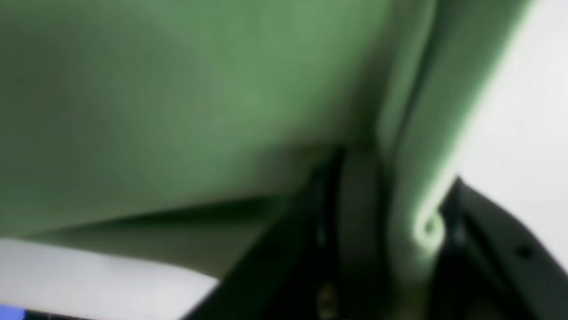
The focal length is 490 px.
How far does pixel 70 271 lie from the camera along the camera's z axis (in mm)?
147

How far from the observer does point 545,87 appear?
0.12 metres

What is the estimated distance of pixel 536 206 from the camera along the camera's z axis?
122mm

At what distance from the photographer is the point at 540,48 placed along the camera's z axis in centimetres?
11.8

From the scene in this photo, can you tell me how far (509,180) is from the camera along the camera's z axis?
124 millimetres

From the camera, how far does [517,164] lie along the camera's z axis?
12.3 centimetres

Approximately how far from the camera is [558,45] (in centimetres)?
11.7
